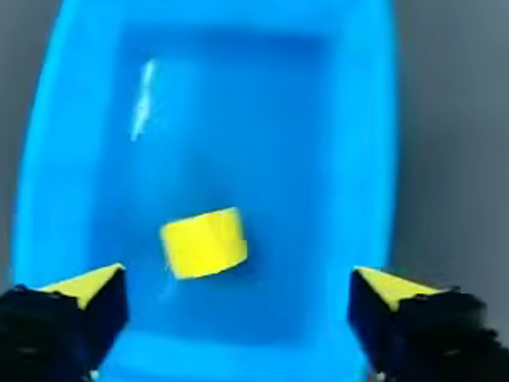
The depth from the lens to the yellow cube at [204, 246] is 160 millimeters.
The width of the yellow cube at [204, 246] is 39 millimeters.
